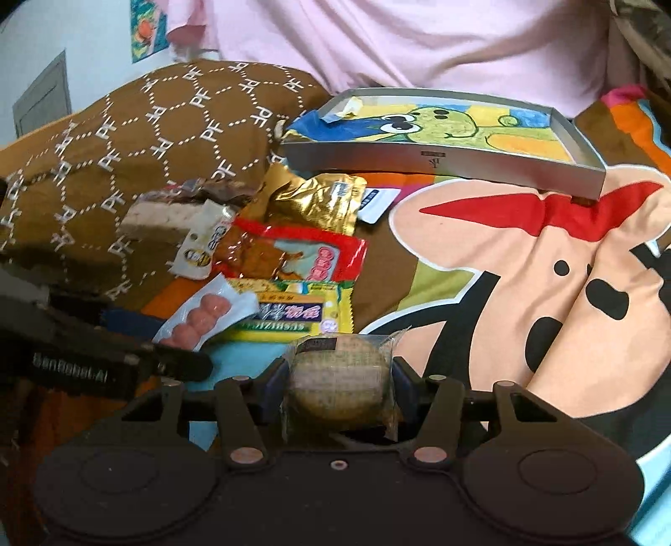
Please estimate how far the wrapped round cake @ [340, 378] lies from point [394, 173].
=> 24 cm
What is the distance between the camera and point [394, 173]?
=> 30 cm
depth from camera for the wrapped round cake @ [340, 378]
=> 12 cm
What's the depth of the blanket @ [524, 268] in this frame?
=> 22 cm
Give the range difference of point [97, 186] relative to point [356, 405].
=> 17 cm
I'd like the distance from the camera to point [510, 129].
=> 35 cm
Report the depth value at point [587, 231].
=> 22 cm
